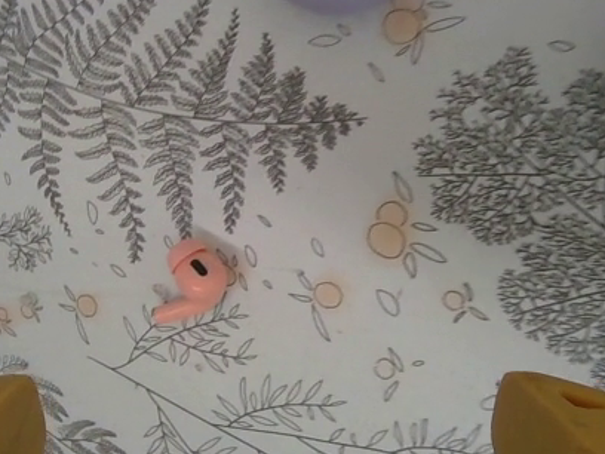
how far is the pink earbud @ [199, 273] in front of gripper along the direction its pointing Projected onto the approach axis, the distance from the fingertips to the pink earbud @ [199, 273] comes to 3.1 inches.
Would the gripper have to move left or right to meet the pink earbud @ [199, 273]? The lateral correction needed for the pink earbud @ [199, 273] is to the left.
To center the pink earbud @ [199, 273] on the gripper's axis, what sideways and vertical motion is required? To center the pink earbud @ [199, 273] on the tool axis, the gripper moves 0.8 inches to the left and 1.1 inches down.
